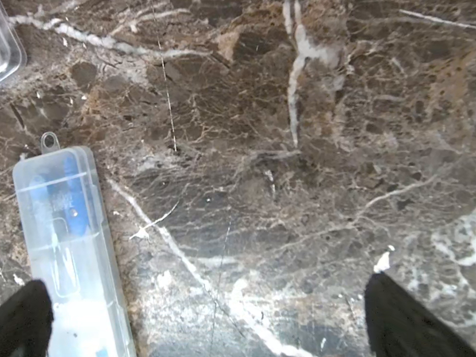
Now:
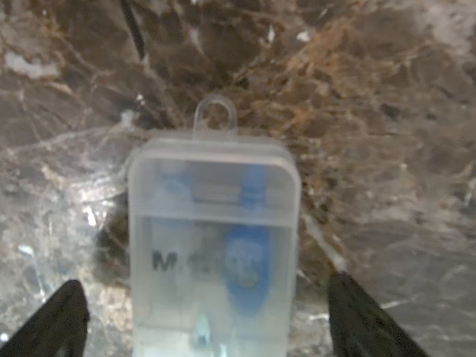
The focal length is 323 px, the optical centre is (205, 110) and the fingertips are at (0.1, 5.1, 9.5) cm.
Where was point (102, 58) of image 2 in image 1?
[8, 133]
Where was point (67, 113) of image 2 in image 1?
out of view
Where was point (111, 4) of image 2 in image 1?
[7, 109]
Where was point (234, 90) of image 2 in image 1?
[63, 129]
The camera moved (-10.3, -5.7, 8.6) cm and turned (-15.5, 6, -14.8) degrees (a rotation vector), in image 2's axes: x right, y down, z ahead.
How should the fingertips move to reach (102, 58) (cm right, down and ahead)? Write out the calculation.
In image 1: (8, 133)
Lens distortion: small
Corrected for the turn = (8, 133) rotated by (15.5, -6, 14.8) degrees = (-38, -19)
Shift in x = -38 - 102 = -140 px
Pixels from centre = -38 - 205 = -243 px
Depth = (focal length · move right - pixels from centre · move ahead) / shift = (323 · (-10.3) - (-243) · 8.6) / (-140) = (-3326.9 - (-2089.8)) / (-140) = -1237.1 / (-140) = 8.8 cm
Right of the camera = (x - centre x) · depth / focal length = (102 - 205) · 8.8 / 323 = -2.8 cm
Down from the camera = (y - centre y) · depth / focal length = (58 - 110) · 8.8 / 323 = -1.4 cm
Offset = (right, down, depth) - fingertips = (-2.8, -1.4, 8.8) - (0.1, 5.1, 9.5) = (-2.9, -6.5, -0.7) cm
Between the fingers? no
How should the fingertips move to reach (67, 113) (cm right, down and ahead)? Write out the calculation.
In image 1: out of view, so can't triangulate
Depth by eye ≈ 9.3 cm
Right of the camera = (x - centre x) · depth / focal length = (67 - 205) · 9.3 / 323 = -4.0 cm
Down from the camera = (y - centre y) · depth / focal length = (113 - 110) · 9.3 / 323 = 0.1 cm
Offset = (right, down, depth) - fingertips = (-4.0, 0.1, 9.3) - (0.1, 5.1, 9.5) = (-4.1, -5.0, -0.2) cm
Between the fingers? no
